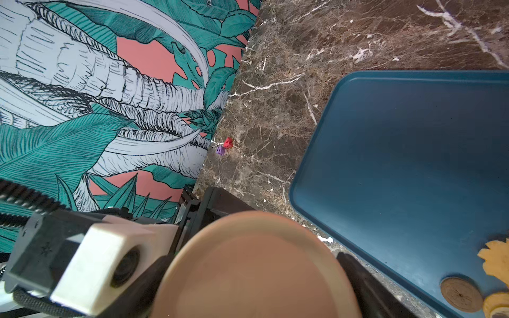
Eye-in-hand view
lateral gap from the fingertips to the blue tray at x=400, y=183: Right 21.5 cm.
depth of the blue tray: 26.0 cm.
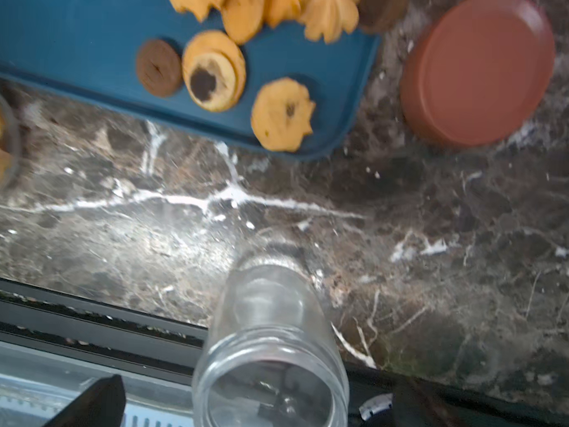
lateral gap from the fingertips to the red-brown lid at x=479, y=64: Right 13.5 cm.
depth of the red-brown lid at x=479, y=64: 16.9 cm.
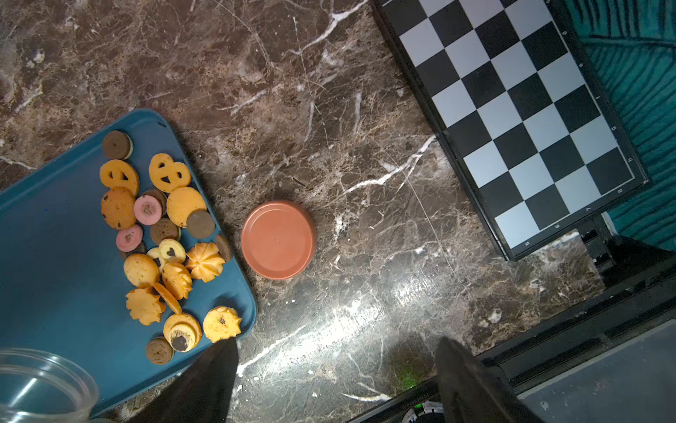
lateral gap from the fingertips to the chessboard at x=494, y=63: Right 15.2 cm.
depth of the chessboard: 22.8 cm.
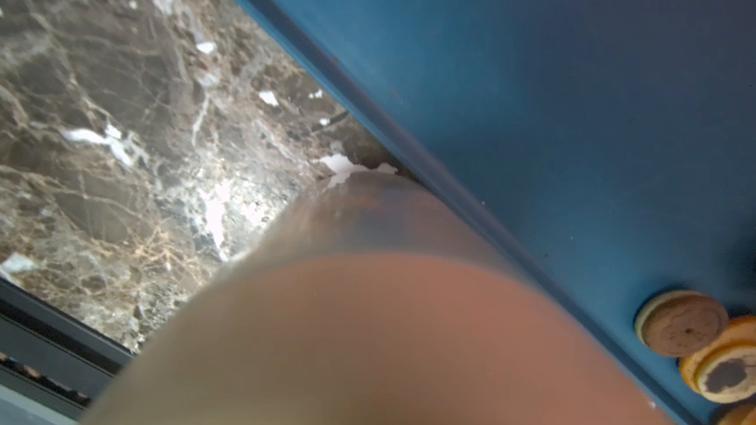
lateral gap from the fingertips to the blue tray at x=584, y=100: Right 7.9 cm.
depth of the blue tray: 10.9 cm.
